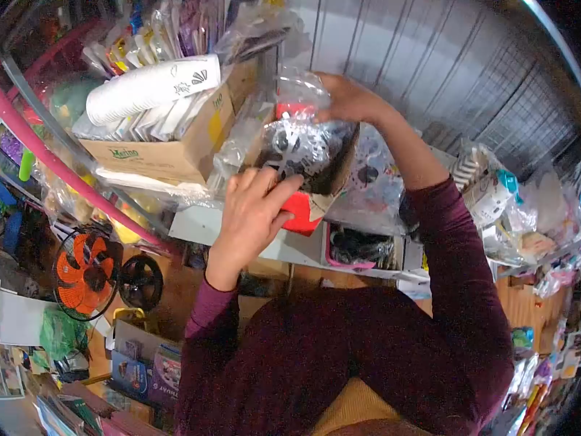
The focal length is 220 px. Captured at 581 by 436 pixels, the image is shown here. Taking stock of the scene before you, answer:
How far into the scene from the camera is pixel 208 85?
0.254 meters

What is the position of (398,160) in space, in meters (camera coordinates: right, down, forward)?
(0.159, -0.084, 0.294)

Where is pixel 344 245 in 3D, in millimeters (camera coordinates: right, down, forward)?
(164, 83, 658)

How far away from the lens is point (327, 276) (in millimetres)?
1453

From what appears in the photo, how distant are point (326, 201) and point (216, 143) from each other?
0.228 meters

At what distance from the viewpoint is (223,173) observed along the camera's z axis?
0.387m

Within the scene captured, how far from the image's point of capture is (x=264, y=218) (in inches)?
10.20

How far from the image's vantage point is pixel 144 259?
4.318 feet

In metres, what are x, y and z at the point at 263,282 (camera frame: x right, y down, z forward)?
(-0.131, 0.314, 1.048)

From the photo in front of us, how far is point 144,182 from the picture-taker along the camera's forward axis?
0.389 metres

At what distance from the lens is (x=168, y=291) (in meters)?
1.297

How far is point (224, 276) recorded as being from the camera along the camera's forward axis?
0.947 ft

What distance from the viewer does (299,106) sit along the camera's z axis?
0.322m

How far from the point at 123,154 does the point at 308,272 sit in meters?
1.373
